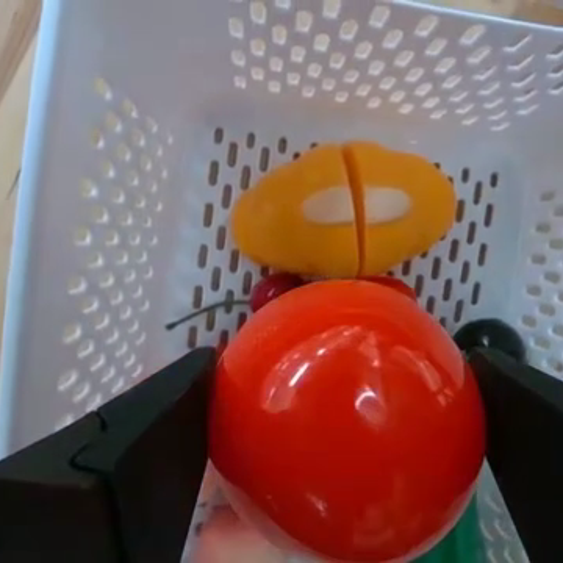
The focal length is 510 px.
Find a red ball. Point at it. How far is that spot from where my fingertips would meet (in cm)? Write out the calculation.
Where the fingertips would meet: pixel (353, 374), depth ~ 11.0 cm
Red ball: pixel (346, 413), depth ~ 8.3 cm
Ahead = object depth - fingertip depth = 8.3 - 11.0 = -2.7 cm
Right of the fingertips ~ -0.4 cm
Down from the fingertips ~ 0.2 cm
Distance = sqrt(ahead**2 + right**2 + down**2) = sqrt((-2.7)**2 + (-0.4)**2 + 0.2**2) = 2.7 cm
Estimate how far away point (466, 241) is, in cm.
18.5
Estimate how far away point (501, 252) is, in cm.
18.4
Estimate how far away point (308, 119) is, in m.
0.174
